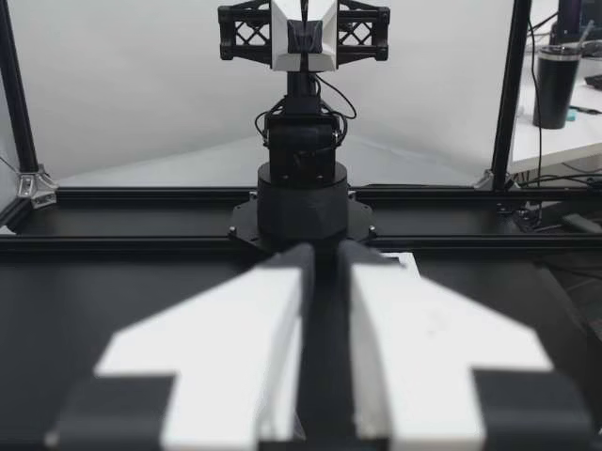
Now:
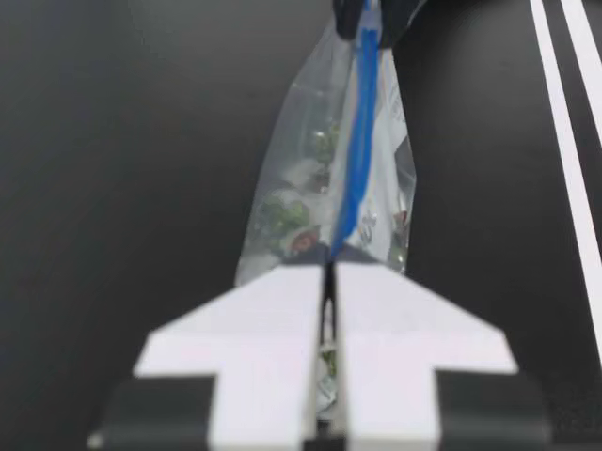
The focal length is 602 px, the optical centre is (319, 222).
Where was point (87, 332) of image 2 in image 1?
out of view
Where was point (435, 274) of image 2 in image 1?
out of view
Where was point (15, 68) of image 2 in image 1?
[14, 394]
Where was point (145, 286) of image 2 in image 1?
out of view
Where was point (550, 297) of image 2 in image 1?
out of view
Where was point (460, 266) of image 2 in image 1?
out of view
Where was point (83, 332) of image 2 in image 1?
out of view
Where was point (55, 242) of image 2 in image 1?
out of view
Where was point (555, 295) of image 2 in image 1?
out of view
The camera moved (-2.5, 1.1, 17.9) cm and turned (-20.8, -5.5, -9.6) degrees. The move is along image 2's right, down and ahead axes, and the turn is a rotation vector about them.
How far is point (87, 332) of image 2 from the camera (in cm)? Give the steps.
In image 1: out of view, so can't triangulate
Depth by eye: about 27.2 cm
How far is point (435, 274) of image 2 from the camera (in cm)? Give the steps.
In image 1: out of view, so can't triangulate
Depth by eye: about 30.5 cm
